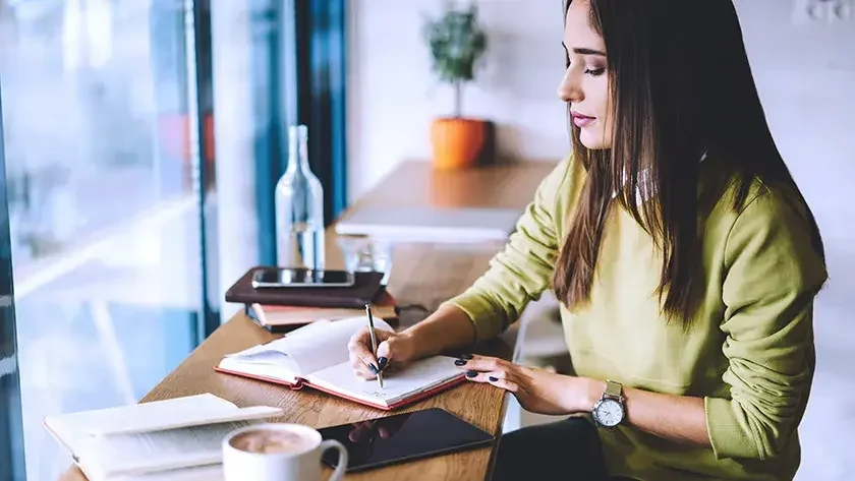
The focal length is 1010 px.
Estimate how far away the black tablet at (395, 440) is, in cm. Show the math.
Edges: (347, 463), (494, 437)
Real span across the view ≈ 16.5 cm
Apparent span = √((494 − 347)² + (463 − 437)²) = 149 px
Distance from the camera = focal length × real span / apparent span = 1010 × 16.5 / 149 = 111.8 cm
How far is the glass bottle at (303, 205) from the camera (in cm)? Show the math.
Edges: (296, 124), (301, 267)
Real span across the view ≈ 26.9 cm
Apparent span = √((301 − 296)² + (267 − 124)²) = 143 px
Distance from the camera = focal length × real span / apparent span = 1010 × 26.9 / 143 = 190.0 cm
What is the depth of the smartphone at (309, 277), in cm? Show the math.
Edges: (251, 278), (354, 277)
Real span across the view ≈ 16.7 cm
Apparent span = √((354 − 251)² + (278 − 277)²) = 103 px
Distance from the camera = focal length × real span / apparent span = 1010 × 16.7 / 103 = 163.8 cm
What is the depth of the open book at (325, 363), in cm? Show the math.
Edges: (216, 368), (464, 379)
Real span across the view ≈ 32.2 cm
Apparent span = √((464 − 216)² + (379 − 368)²) = 248 px
Distance from the camera = focal length × real span / apparent span = 1010 × 32.2 / 248 = 131.1 cm
